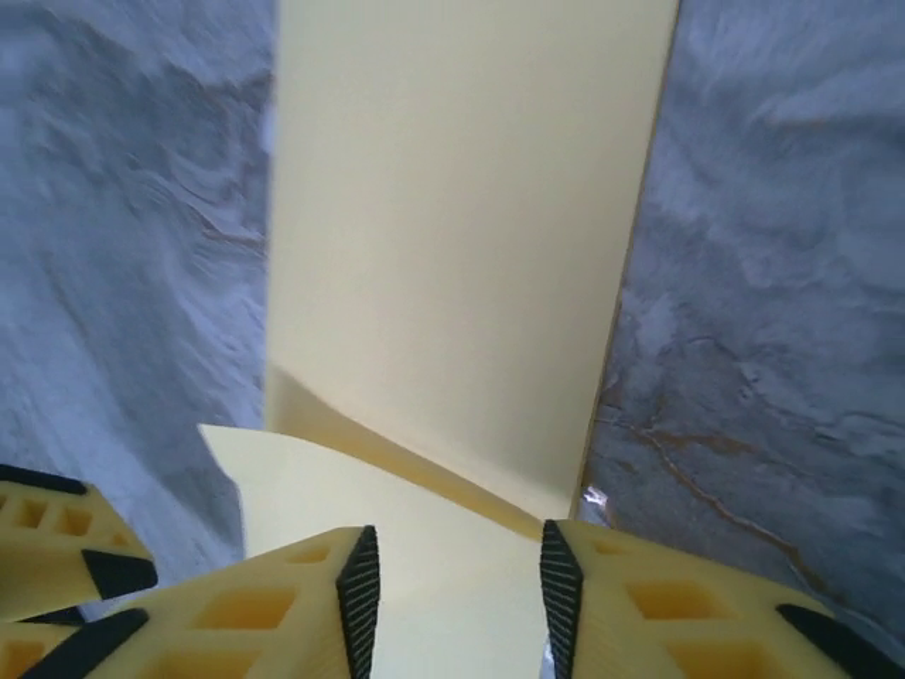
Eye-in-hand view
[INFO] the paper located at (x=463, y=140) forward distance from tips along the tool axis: 42 millimeters
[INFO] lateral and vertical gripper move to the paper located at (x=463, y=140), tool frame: right 1 millimeter / up 61 millimeters
